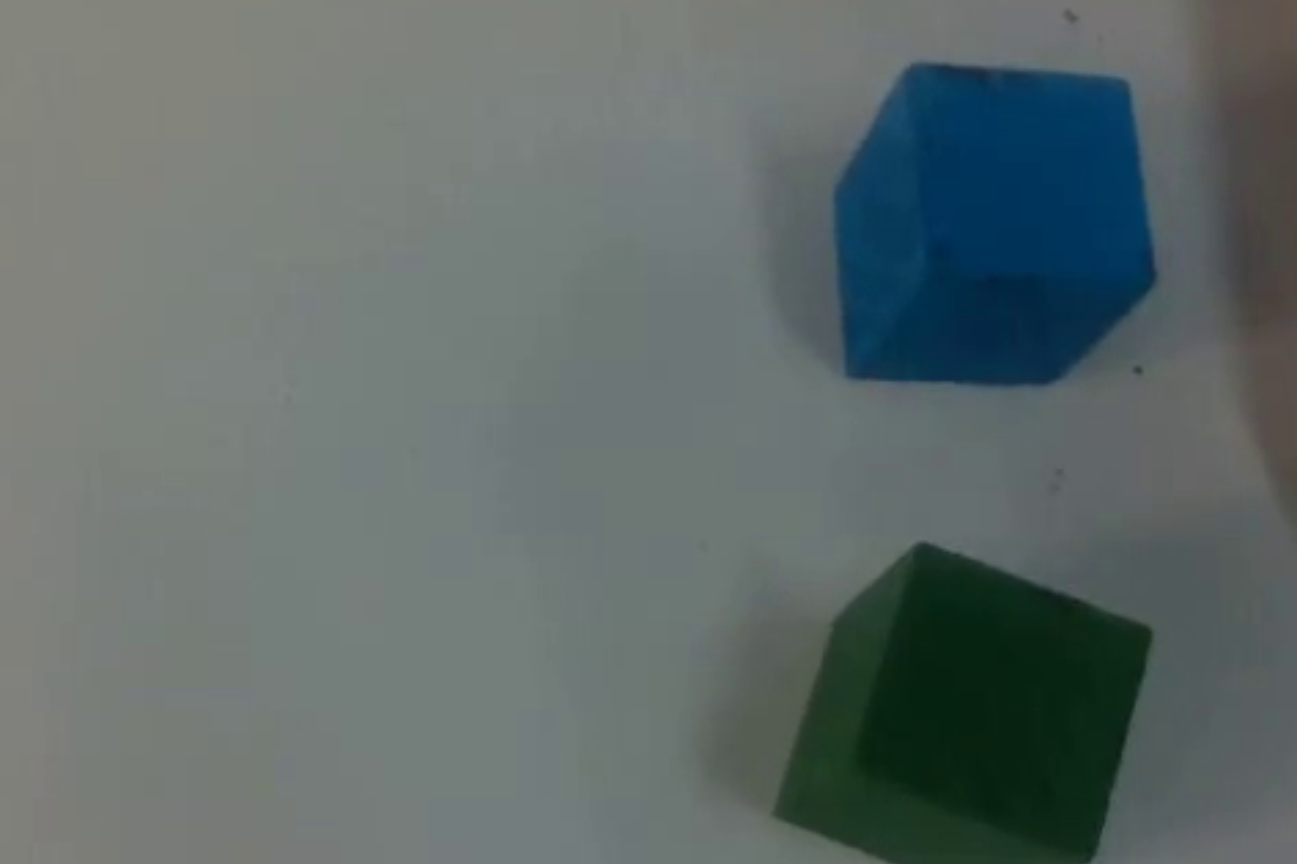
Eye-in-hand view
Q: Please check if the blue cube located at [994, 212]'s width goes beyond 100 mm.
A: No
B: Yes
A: A
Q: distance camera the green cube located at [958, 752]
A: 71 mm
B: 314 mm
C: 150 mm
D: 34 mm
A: B
